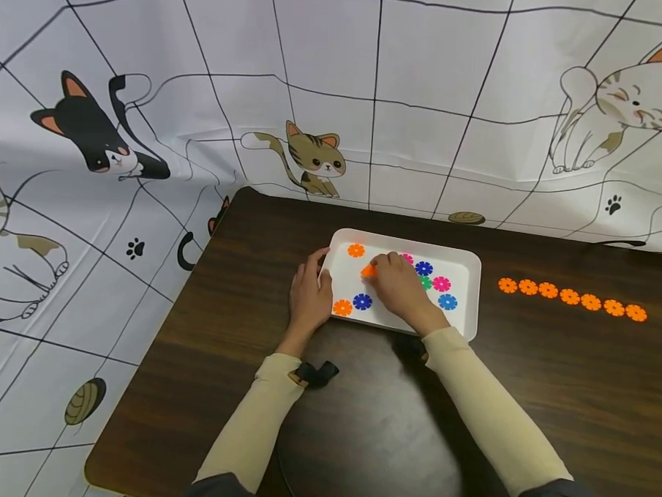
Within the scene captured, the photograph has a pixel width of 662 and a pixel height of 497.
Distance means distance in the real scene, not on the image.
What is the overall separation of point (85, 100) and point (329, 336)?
47.6 cm

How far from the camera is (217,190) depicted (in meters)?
0.687

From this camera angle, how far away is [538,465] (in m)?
0.365

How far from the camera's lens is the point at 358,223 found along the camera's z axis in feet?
2.345

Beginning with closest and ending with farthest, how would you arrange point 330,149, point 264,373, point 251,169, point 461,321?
point 264,373, point 330,149, point 461,321, point 251,169

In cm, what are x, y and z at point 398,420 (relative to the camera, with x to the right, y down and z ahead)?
(10.0, 28.2, 52.1)

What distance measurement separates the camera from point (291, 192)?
686mm

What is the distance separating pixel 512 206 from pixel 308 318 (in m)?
0.371

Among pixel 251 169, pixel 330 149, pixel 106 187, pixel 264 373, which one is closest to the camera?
pixel 106 187

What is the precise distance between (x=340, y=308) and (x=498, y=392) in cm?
28.0

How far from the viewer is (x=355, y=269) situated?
2.133 feet

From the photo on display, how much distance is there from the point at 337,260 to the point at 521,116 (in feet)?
1.267

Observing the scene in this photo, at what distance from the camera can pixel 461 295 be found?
61.8 cm

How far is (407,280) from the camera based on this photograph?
0.541 metres

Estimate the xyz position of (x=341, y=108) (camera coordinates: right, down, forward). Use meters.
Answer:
(0.014, -0.204, 0.461)

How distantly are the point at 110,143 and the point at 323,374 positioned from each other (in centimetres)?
43.1

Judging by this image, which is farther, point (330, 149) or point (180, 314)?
point (180, 314)

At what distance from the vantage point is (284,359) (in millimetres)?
493

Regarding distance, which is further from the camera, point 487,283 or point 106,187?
point 487,283

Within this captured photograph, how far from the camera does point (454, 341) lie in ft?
1.499

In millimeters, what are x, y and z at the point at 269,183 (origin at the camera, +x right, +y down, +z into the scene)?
(-118, -140, 682)

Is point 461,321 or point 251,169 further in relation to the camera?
point 251,169

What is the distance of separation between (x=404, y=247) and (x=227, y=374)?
37.5 cm
